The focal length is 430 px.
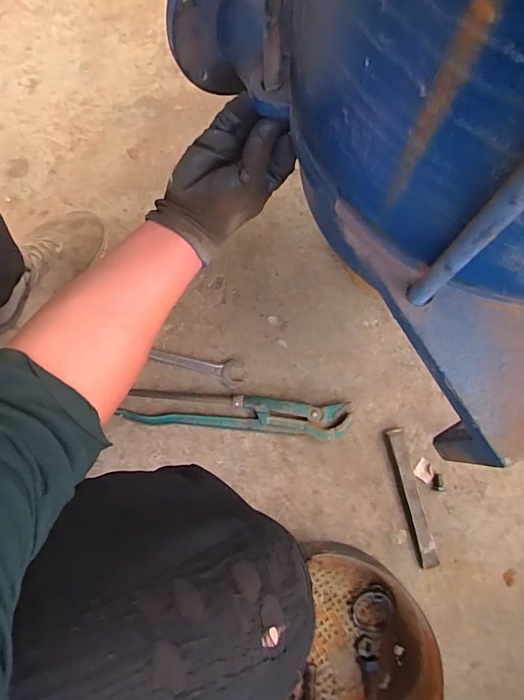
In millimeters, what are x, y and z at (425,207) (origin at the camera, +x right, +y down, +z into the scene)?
(104, -90, 272)

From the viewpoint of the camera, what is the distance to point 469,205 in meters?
0.245

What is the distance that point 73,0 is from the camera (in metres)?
0.867

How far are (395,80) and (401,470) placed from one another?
56.1 centimetres

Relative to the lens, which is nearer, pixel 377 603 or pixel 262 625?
pixel 262 625

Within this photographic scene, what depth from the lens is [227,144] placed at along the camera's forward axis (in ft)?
1.449

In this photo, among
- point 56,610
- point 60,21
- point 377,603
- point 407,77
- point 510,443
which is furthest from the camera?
point 60,21

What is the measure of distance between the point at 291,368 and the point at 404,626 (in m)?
0.398

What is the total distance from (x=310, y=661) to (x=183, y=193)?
0.646 meters

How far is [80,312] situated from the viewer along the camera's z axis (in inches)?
14.37

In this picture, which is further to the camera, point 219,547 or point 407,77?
point 219,547

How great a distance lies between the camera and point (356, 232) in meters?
0.347

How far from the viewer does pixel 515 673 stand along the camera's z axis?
62.9 centimetres

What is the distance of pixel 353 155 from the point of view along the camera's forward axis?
0.288 m

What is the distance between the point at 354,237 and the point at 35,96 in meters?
0.797

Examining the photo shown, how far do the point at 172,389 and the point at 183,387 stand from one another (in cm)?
1.8

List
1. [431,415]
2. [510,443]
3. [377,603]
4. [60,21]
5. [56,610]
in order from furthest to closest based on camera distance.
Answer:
[60,21] → [431,415] → [377,603] → [510,443] → [56,610]

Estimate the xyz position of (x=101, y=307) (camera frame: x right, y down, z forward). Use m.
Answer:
(-0.139, -0.037, 0.373)

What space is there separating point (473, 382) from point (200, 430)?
46.5 centimetres

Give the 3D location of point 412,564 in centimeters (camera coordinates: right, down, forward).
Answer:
(22.4, 31.9, 64.2)

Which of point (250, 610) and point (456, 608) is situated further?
point (456, 608)

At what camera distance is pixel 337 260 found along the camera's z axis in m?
0.750

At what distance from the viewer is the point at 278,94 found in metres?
0.372
